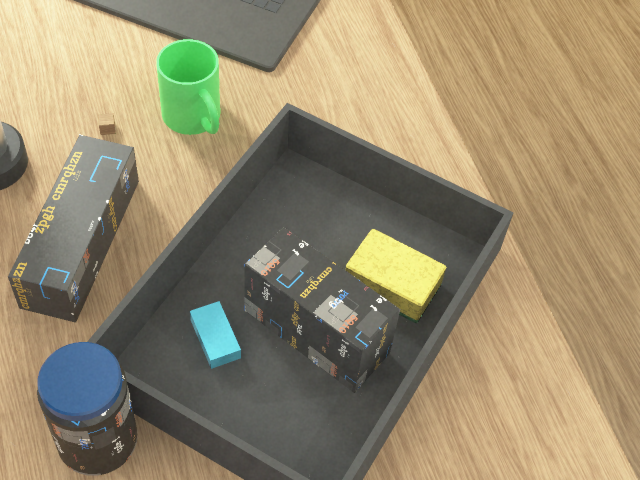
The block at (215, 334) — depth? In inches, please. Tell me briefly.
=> It's roughly 43.8 inches from the lens.
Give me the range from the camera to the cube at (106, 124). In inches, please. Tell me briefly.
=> The depth is 50.2 inches.
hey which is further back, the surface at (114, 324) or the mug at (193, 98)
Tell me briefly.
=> The mug at (193, 98) sits farther back.
